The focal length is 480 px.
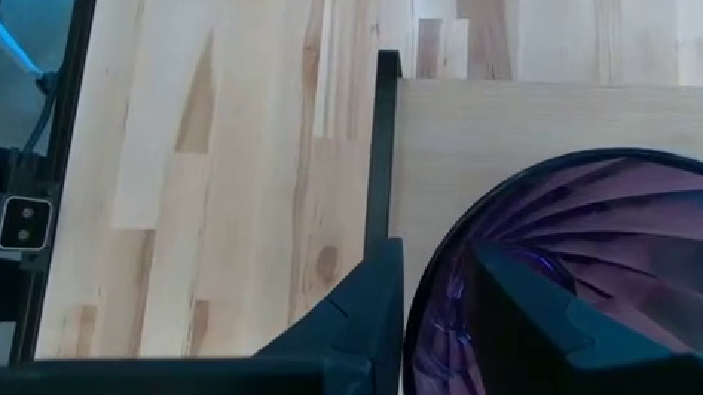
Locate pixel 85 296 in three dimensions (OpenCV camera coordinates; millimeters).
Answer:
(-232, 86, 446)

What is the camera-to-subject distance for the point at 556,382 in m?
0.059

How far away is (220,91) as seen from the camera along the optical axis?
450 mm

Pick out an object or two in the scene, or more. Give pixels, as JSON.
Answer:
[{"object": "tumbler", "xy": [607, 276]}]

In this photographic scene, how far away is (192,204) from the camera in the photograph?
1.445ft

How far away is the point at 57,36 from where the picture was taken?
4.691 feet

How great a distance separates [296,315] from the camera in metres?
0.413

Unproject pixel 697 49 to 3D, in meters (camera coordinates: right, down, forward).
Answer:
(0.294, -0.125, 0.376)

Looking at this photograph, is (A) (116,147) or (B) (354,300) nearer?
(B) (354,300)

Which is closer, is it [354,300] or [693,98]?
[354,300]

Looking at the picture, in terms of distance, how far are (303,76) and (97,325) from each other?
0.283m

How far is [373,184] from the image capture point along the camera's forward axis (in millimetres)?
242

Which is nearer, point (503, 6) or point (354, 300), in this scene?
point (354, 300)

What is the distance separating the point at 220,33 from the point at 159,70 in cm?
6.7

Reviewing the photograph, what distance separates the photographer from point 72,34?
48.4 cm

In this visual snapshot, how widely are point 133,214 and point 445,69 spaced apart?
30.7 cm

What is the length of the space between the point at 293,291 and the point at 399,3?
273 millimetres

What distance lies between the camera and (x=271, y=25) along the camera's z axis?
1.478 ft
